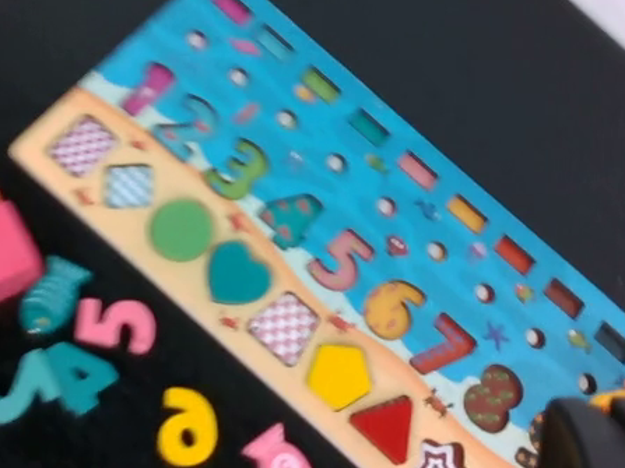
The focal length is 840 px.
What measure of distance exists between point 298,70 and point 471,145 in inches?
4.75

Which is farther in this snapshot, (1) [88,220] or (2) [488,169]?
(2) [488,169]

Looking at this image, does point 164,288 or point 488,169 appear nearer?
point 164,288

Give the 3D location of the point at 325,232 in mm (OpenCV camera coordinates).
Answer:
(7, -1, 494)

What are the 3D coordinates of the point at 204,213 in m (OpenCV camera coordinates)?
(-0.061, -0.012, 0.475)

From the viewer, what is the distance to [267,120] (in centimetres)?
50.5

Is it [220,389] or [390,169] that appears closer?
[220,389]

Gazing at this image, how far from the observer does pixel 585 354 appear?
0.523m

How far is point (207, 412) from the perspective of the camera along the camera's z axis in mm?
442

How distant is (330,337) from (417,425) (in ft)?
0.223

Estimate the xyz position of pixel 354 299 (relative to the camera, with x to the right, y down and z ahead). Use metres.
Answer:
(0.024, 0.038, 0.488)

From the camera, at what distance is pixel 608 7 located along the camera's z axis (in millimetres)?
596

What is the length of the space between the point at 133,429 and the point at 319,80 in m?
0.238

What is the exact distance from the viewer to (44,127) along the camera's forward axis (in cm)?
46.1

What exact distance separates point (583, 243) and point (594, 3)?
0.575 feet

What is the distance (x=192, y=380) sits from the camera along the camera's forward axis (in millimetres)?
444

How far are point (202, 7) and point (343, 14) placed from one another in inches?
3.63

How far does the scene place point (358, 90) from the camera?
0.530m

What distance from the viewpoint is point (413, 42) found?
1.820 feet

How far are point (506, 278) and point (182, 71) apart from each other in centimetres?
23.2

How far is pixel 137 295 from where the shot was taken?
1.475 ft
